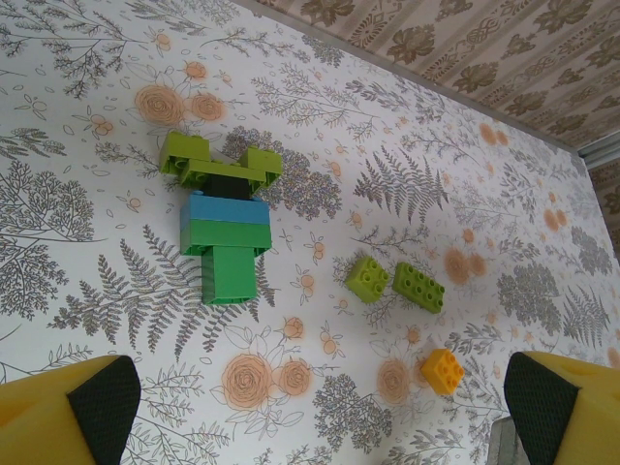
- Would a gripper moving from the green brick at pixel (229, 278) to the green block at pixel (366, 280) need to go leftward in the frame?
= no
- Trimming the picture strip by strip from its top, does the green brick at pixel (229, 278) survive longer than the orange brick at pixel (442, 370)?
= no
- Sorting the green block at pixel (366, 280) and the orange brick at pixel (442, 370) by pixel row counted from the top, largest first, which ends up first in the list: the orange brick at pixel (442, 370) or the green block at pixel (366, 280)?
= the orange brick
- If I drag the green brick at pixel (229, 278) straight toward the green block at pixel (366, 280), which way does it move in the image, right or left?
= right
